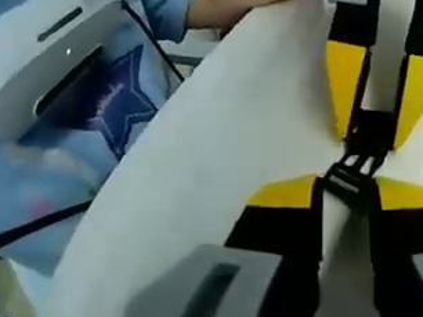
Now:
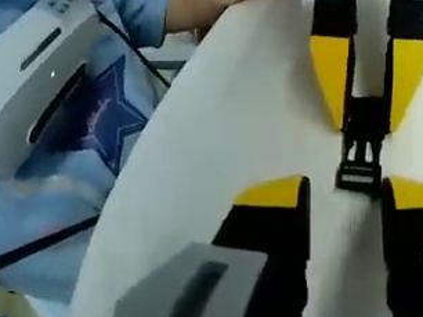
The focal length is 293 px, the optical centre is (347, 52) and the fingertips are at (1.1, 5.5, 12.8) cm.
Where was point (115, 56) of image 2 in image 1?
[133, 44]
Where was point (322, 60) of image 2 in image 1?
[336, 67]
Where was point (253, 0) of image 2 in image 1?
[277, 6]
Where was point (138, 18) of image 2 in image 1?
[160, 10]
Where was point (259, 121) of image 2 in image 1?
[265, 123]
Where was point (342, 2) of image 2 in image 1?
[364, 10]
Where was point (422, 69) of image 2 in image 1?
out of view
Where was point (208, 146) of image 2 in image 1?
[211, 142]
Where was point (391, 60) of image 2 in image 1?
[405, 76]
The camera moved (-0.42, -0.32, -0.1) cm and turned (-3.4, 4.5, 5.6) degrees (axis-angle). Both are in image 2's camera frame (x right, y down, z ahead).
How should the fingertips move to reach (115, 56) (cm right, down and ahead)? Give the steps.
Match in image 1: (133, 44)
Lens distortion: too large to triangulate
Estimated depth ≈ 18.4 cm
Right of the camera ≈ -19.0 cm
Down from the camera ≈ 0.3 cm
Offset = (right, down, depth) - fingertips = (-19.0, 0.3, 18.4) - (1.1, 5.5, 12.8) = (-20.1, -5.2, 5.6) cm
Between the fingers? no
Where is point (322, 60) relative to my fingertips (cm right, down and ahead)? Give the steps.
Match in image 1: (336, 67)
Lens distortion: small
With the camera's turn undone = (336, 67) rotated by (3.4, -4.5, -5.6) degrees = (314, 52)
Parallax in x = 314 - 322 = -8 px, too small to triangulate
Estimated depth ≈ 14.1 cm
Right of the camera = (x - centre x) · depth / focal length = (322 - 347) · 14.1 / 293 = -1.2 cm
Down from the camera = (y - centre y) · depth / focal length = (60 - 52) · 14.1 / 293 = 0.4 cm
Offset = (right, down, depth) - fingertips = (-1.2, 0.4, 14.1) - (1.1, 5.5, 12.8) = (-2.3, -5.1, 1.3) cm
Between the fingers? no
